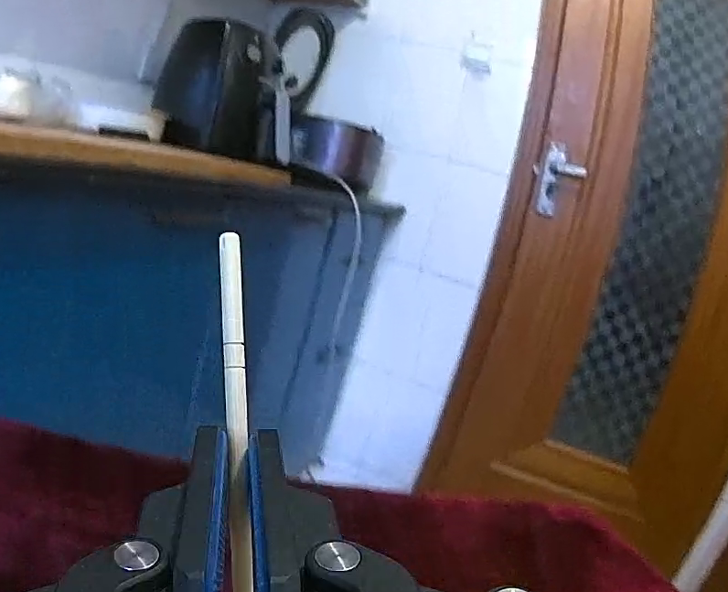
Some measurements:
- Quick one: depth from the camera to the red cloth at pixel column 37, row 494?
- 29.0 cm
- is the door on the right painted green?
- no, the door is a brown wood colour, not green.
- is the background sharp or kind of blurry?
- the background looks a bit soft and blurry.
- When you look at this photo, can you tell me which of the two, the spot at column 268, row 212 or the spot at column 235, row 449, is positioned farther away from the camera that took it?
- The spot at column 268, row 212
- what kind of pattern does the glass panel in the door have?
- it has a dark checkered-looking pattern.
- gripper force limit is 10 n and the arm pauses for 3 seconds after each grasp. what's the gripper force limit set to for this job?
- the gripper force limit is 10 n.
